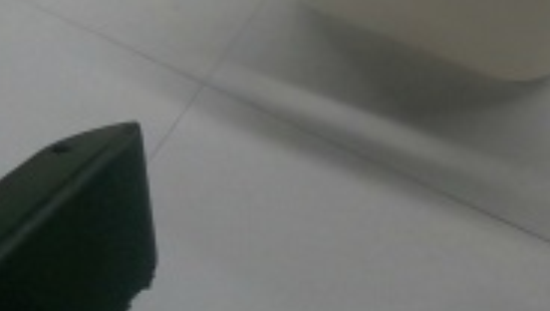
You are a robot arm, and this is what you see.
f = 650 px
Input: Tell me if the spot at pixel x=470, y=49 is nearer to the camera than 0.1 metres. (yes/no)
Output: No.
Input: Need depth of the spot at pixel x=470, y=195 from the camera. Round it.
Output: 0.16 metres.
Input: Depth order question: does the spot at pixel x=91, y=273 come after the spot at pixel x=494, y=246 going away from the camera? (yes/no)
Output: No.
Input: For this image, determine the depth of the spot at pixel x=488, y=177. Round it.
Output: 0.16 metres.
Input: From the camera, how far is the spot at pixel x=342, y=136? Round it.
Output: 0.18 metres.
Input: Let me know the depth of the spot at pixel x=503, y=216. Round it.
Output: 0.16 metres.
